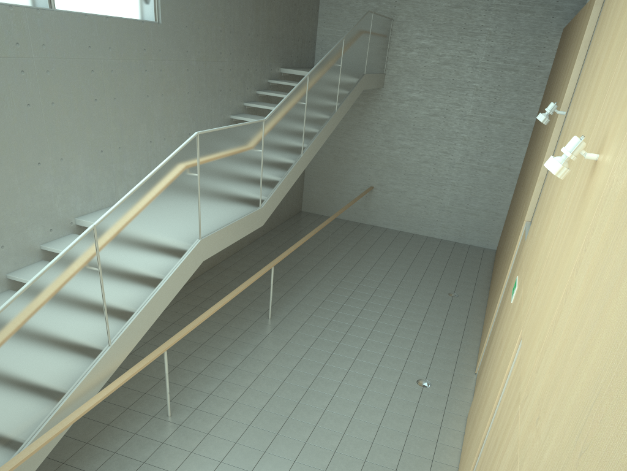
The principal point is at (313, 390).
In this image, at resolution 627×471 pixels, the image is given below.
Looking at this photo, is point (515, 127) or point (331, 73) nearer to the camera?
point (331, 73)

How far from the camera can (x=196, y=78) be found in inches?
285

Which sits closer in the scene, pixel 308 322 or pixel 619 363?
pixel 619 363

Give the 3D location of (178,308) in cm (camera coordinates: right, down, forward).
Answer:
(-200, -123, 771)

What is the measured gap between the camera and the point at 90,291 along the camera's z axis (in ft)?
13.3

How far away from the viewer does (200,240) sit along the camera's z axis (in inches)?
213

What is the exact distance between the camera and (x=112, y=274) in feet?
14.0

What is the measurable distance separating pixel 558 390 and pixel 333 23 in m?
11.4

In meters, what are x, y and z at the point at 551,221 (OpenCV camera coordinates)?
(1.58, -1.12, 3.44)

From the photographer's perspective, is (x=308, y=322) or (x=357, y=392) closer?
(x=357, y=392)

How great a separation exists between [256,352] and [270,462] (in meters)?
2.13

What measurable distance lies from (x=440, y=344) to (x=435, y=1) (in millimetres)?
7060

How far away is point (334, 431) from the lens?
5643 millimetres

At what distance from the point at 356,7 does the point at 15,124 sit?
835 cm

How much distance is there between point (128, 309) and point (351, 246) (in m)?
7.17

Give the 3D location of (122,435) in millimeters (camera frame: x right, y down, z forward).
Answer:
(-1928, 439, 5241)

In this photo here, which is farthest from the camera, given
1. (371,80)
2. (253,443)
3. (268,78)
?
(371,80)

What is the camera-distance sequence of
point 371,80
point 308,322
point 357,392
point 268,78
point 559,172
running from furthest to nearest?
point 371,80
point 268,78
point 308,322
point 357,392
point 559,172

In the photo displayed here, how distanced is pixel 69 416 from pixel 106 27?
168 inches

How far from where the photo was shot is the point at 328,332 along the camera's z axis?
24.8 ft

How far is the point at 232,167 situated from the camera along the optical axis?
5.69m

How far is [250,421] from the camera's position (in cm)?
564

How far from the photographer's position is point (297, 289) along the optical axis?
345 inches
